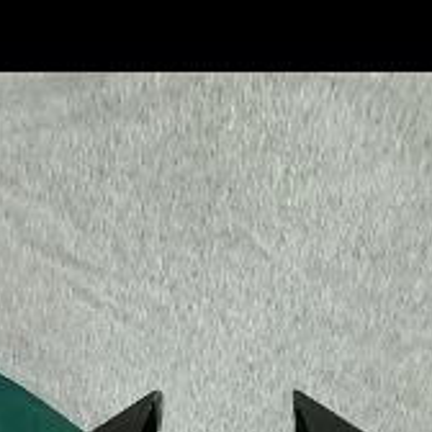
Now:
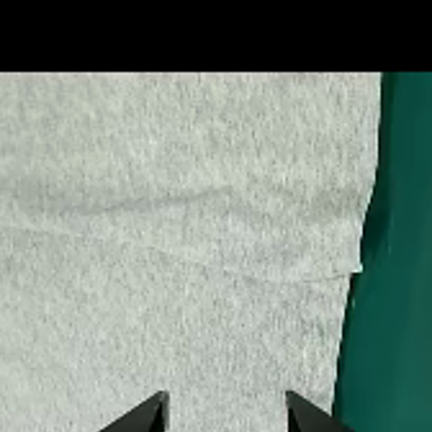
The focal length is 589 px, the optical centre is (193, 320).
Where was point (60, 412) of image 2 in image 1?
[215, 424]
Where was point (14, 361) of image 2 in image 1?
[177, 361]
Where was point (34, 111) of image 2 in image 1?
[253, 102]
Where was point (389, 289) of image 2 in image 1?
out of view
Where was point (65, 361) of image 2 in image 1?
[231, 374]
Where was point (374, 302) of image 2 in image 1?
out of view
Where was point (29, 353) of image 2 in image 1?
[195, 357]
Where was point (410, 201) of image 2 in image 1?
out of view
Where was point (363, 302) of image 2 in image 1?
out of view
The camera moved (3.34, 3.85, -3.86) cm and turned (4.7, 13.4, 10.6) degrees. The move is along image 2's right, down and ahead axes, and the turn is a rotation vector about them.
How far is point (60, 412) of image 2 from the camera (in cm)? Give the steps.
Same point in image 1: (215, 424)
Lens distortion: small
Corrected for the turn = (215, 424) rotated by (-4.7, -13.4, -10.6) degrees = (100, 484)
Shift in y = 484 − 412 = 72 px
Pixels from centre = 484 − 320 = 164 px
Depth = (focal length × move down − pixels from centre × move ahead) ÷ shift = (589 × 3.85 − 164 × (-3.86)) ÷ 72 = (2267.65 − (-633.04)) ÷ 72 = 2900.69 ÷ 72 = 40.3 cm
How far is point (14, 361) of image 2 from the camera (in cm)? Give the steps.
Same point in image 1: (177, 361)
Lens distortion: small
Corrected for the turn = (177, 361) rotated by (-4.7, -13.4, -10.6) degrees = (48, 428)
Shift in y = 428 − 361 = 67 px
Pixels from centre = 428 − 320 = 108 px
Depth = (focal length × move down − pixels from centre × move ahead) ÷ shift = (589 × 3.85 − 108 × (-3.86)) ÷ 67 = (2267.65 − (-416.88)) ÷ 67 = 2684.53 ÷ 67 = 40.1 cm
